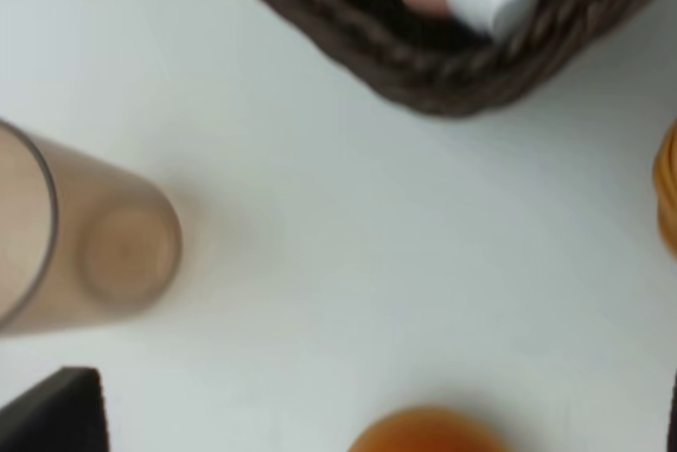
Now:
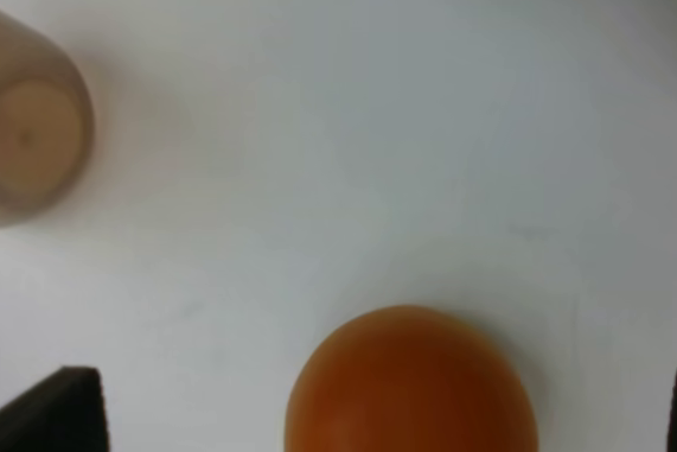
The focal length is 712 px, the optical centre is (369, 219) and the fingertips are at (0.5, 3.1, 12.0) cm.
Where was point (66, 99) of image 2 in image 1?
[159, 223]
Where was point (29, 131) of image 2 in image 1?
[127, 245]
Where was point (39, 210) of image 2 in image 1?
[136, 310]
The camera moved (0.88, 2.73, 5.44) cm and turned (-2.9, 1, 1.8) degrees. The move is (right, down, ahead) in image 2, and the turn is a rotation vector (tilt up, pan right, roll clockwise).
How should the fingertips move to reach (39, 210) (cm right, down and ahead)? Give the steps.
Same point in image 1: (136, 310)
Lens distortion: small
Without the rotation = (136, 310) rotated by (2.9, -1, -1.8) degrees = (126, 281)
Parallax in x = 126 - 39 = 87 px
Pixels from centre = 126 - 369 = -243 px
Depth = (focal length * move right - pixels from centre * move ahead) / parallax = (712 * 0.88 - (-243) * 5.44) / 87 = (626.56 - (-1321.92)) / 87 = 1948.48 / 87 = 22.4 cm
Right of the camera ~ -10.2 cm
Down from the camera ~ -0.3 cm
Offset = (right, down, depth) - fingertips = (-10.2, -0.3, 22.4) - (0.5, 3.1, 12.0) = (-10.7, -3.4, 10.4) cm
Between the fingers? no
